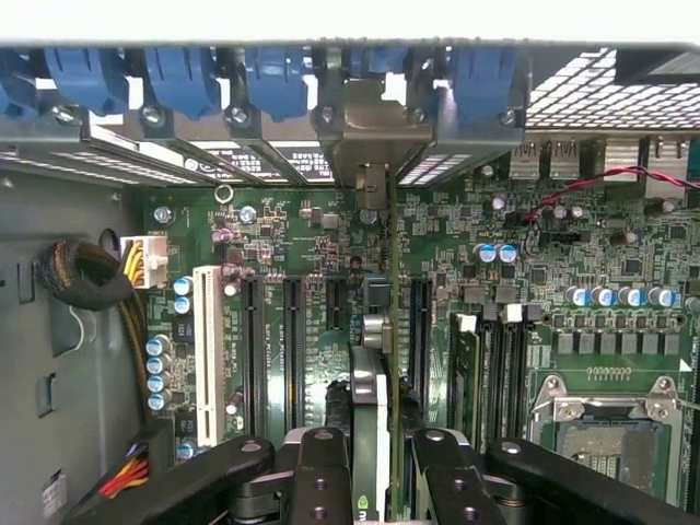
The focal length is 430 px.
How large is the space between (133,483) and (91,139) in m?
0.16

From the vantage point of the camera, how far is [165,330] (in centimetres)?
21.2

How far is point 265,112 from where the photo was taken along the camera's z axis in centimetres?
9.1

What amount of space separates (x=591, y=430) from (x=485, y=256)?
0.10m

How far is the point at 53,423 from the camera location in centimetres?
16.0

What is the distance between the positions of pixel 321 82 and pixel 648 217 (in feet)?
0.62

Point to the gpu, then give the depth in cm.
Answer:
(370,398), 12.8 cm

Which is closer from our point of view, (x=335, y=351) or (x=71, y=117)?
(x=71, y=117)

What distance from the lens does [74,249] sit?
15.8cm

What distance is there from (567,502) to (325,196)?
0.516 ft

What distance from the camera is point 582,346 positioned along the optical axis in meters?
0.21

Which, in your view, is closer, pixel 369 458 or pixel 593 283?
pixel 369 458

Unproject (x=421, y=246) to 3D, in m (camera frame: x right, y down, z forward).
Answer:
(0.035, -0.010, 0.209)

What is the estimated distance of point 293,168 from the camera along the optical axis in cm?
16.1

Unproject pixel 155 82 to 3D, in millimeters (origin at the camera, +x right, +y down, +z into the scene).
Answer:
(-38, -37, 85)

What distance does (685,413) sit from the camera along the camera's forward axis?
21.4 cm

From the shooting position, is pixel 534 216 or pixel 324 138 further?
pixel 534 216

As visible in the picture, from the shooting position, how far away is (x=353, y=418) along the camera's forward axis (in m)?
0.13
